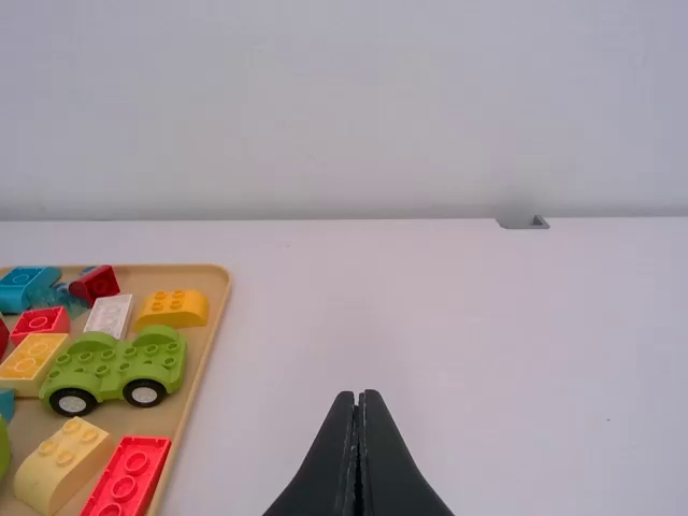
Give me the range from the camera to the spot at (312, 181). I'd say 56.3 centimeters.
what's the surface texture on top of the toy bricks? They have raised round studs on top.
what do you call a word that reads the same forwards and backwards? It's called a palindrome.
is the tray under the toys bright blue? no, it's tan
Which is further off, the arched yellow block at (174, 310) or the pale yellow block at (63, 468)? Farther: the arched yellow block
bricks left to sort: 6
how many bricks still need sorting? 6 bricks
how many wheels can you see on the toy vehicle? two
